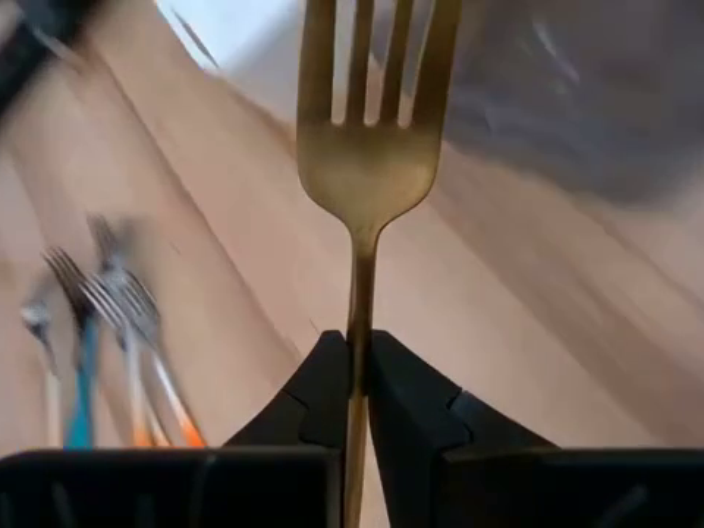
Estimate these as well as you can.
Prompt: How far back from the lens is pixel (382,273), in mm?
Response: 260 millimetres.

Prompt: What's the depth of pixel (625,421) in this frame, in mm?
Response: 202 millimetres.

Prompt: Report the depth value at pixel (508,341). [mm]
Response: 227 millimetres.

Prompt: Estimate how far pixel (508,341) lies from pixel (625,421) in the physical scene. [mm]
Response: 55 millimetres.

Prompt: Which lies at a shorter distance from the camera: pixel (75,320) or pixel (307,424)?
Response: Pixel (307,424).

